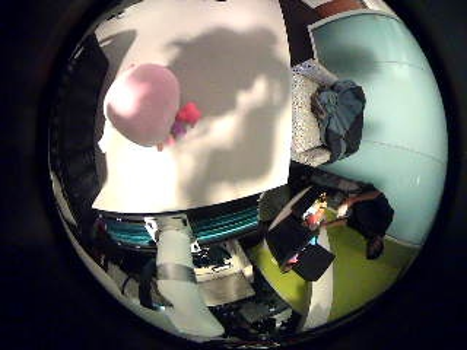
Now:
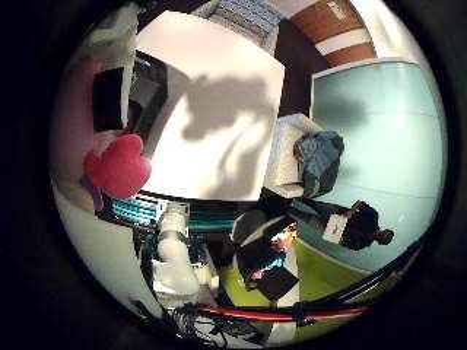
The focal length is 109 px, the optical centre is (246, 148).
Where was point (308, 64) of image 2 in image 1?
[301, 16]
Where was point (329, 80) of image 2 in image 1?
[328, 31]
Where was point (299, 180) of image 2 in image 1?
[323, 142]
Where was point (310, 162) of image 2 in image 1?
[331, 119]
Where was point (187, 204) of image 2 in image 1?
[183, 216]
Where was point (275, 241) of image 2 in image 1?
[305, 217]
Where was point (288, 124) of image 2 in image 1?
[299, 76]
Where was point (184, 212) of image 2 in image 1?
[183, 226]
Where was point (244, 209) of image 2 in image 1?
hidden
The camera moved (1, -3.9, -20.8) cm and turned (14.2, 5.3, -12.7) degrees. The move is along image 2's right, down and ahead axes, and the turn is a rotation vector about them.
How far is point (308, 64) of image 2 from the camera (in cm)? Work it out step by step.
Same point in image 1: (301, 16)
Lens distortion: too large to triangulate
Estimated depth ~ 229.9 cm
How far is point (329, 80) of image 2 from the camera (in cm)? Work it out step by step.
Same point in image 1: (328, 31)
Lens distortion: too large to triangulate
Estimated depth ~ 184.7 cm
